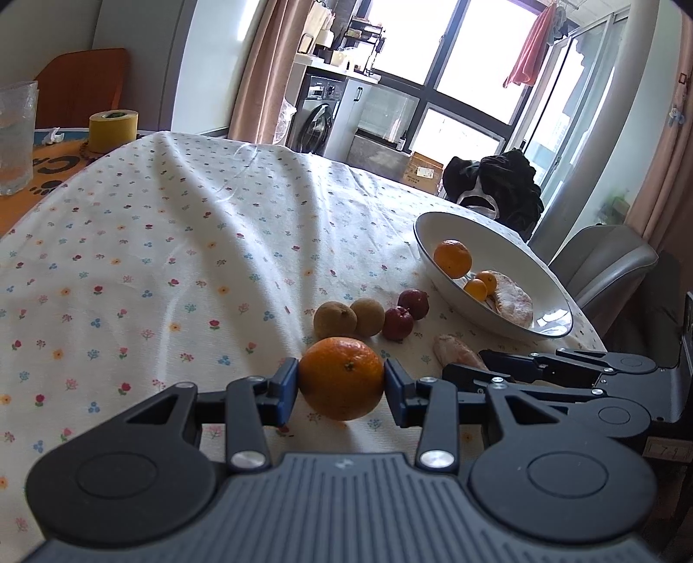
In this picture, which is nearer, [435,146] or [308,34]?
[308,34]

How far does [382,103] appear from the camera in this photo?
2.516 meters

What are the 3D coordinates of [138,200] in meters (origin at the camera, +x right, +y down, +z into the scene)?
(-0.203, -0.088, 0.264)

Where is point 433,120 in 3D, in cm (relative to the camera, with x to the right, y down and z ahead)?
(79.9, -148.4, 247.7)

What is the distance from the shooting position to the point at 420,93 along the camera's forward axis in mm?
2331

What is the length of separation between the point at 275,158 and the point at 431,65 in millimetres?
2544

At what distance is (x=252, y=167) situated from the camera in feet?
1.319

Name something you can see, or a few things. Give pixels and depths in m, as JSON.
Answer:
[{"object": "tablecloth", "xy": [173, 238], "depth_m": 0.239}]

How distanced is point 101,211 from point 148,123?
2.548ft

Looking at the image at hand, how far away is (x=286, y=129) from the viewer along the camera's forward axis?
1439mm

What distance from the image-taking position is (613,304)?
37.04 inches

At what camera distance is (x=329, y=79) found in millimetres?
1572

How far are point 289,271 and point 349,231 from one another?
0.109 m

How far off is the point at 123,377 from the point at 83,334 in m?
0.043

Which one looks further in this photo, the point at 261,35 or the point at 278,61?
the point at 278,61

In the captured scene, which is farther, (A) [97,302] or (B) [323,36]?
(B) [323,36]

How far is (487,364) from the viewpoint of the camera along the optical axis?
0.211m

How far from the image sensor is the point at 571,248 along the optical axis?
1068mm
